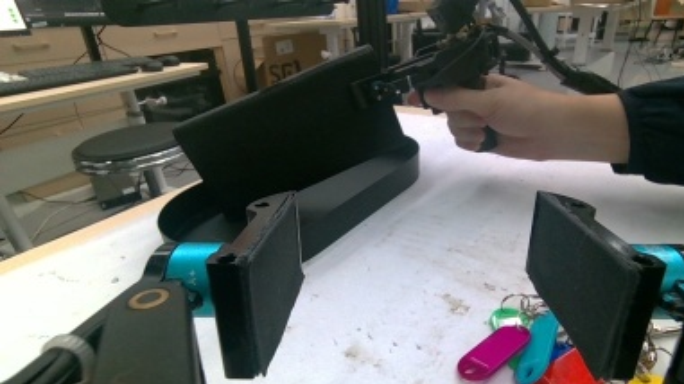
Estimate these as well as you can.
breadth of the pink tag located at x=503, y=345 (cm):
1.7
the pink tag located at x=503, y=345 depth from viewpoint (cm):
21.2
